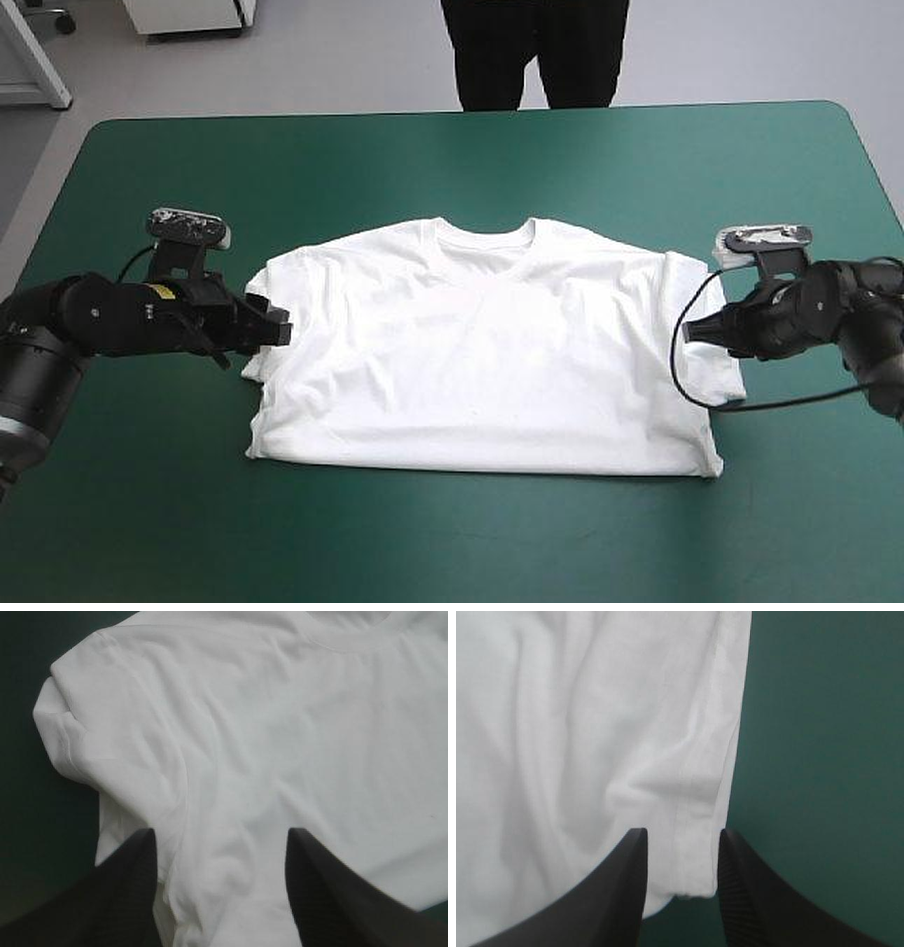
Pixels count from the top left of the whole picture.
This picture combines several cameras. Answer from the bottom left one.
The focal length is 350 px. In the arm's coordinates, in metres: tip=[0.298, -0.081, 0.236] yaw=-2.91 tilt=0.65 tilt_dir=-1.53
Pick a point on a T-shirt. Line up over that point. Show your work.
T-shirt: pixel (280, 737)
Where the gripper would land: (197, 856)
Error right in the image ~ 0.074 m
Error up in the image ~ 0.099 m
Image right, in the arm's axes = (cos(yaw), sin(yaw)) = (cos(-2.91), sin(-2.91)) = (-0.973, -0.230)
Image up, in the arm's axes = (-sin(yaw), cos(yaw)) = (0.230, -0.973)
Move = error right * image right + error up * image up = 0.074 * (-0.973, -0.230) + 0.099 * (0.230, -0.973) = (-0.049, -0.113) m
Target = tip + move = (0.298, -0.081) + (-0.049, -0.113) = (0.249, -0.194) m
Distance to move = sqrt((-0.049)**2 + (-0.113)**2) = 0.123 m
Already lined up (within 0.02 m)? 0.123 >= 0.02, so no
